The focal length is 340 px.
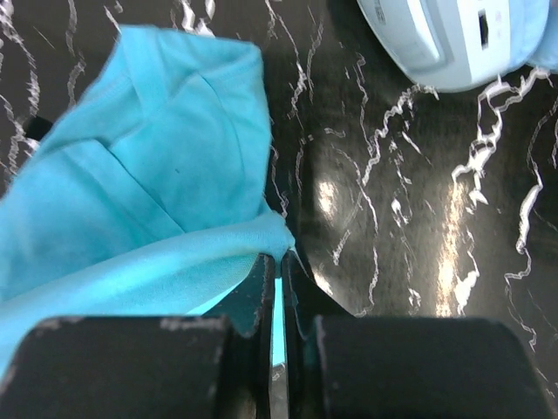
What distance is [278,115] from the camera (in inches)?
9.07

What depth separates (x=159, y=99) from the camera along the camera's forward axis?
0.218 m

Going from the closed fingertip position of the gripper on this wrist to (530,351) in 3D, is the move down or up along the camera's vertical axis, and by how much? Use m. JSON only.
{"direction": "down", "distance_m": 0.089}

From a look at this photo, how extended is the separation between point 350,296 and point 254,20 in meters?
0.203

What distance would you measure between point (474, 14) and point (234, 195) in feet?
0.510

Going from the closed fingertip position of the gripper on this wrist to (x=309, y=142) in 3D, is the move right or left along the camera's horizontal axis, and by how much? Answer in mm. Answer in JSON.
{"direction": "right", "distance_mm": 21}

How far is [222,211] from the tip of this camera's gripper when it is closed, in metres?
0.086

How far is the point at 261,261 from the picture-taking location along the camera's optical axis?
0.412 ft

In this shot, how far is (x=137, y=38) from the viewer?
20.9 cm

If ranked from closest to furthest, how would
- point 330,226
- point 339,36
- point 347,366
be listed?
point 347,366 → point 339,36 → point 330,226

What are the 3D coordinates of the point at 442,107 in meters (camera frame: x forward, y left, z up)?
(0.226, -0.107, 0.070)

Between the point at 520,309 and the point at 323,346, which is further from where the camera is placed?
the point at 520,309

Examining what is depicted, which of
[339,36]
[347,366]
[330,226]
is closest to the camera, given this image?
[347,366]

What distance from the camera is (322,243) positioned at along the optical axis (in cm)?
25.1

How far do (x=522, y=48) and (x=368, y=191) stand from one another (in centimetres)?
11.6

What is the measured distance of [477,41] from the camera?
145 millimetres

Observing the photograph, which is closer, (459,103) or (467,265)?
(459,103)

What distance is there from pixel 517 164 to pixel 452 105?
2.45 inches

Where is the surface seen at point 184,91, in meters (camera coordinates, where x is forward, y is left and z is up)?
(0.214, 0.062, 0.077)

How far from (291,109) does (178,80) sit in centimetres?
7.5

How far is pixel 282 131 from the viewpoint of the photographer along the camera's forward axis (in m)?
0.233

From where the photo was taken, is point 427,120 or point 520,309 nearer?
point 427,120

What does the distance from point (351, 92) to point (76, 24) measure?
18.6cm

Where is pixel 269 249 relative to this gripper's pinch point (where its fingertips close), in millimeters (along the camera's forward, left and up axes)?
(-4, 4, 4)

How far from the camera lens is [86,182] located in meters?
0.221

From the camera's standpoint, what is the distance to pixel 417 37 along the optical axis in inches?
6.23

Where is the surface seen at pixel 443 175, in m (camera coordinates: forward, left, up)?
(0.236, -0.112, 0.026)
